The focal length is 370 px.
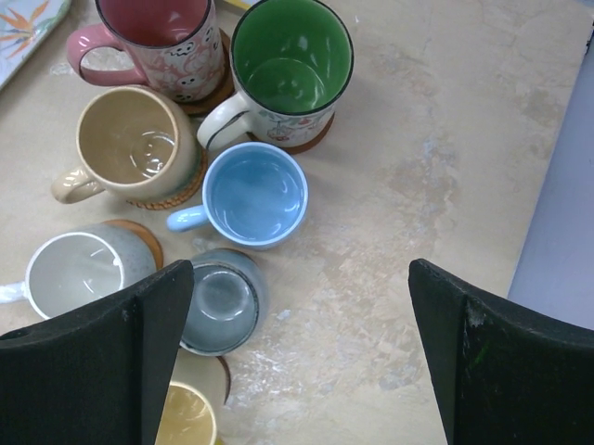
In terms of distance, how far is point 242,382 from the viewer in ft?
1.314

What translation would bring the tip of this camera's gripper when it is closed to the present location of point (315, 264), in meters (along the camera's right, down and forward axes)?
(0.015, 0.026, 0.264)

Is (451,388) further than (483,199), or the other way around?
(483,199)

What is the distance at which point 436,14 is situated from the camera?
17.35 inches

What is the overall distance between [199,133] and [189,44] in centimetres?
7.1

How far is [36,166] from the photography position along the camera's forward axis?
0.381 m

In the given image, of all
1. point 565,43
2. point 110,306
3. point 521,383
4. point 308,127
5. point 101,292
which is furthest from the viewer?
point 565,43

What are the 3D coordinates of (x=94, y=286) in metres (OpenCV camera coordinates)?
(-0.214, 0.060, 0.371)

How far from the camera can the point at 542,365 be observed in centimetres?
6.7

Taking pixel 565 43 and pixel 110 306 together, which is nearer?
pixel 110 306

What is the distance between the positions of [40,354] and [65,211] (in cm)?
38.2

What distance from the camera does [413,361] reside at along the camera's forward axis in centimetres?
42.4

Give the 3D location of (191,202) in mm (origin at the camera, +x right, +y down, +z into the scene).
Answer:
(-123, -27, 401)

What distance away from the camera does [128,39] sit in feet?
0.934

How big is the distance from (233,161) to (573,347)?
0.319m

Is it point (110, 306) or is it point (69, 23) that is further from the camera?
point (69, 23)

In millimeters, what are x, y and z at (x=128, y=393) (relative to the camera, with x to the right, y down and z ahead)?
(-46, 44, 95)

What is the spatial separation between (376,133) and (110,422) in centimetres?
39.7

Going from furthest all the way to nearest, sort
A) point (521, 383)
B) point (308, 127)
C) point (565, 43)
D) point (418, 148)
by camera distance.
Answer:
1. point (565, 43)
2. point (418, 148)
3. point (308, 127)
4. point (521, 383)

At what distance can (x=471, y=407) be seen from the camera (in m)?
0.096

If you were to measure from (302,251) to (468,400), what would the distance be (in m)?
0.319

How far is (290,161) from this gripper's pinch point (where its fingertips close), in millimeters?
187

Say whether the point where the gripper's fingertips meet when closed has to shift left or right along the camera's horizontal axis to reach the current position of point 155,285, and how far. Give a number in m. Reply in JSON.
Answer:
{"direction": "left", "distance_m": 0.045}

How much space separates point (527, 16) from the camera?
1.494 ft

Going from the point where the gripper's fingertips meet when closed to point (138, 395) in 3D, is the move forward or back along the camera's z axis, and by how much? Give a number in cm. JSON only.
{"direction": "back", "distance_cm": 4.9}

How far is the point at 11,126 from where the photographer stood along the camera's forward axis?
0.380 meters

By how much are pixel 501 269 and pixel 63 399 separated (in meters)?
0.469
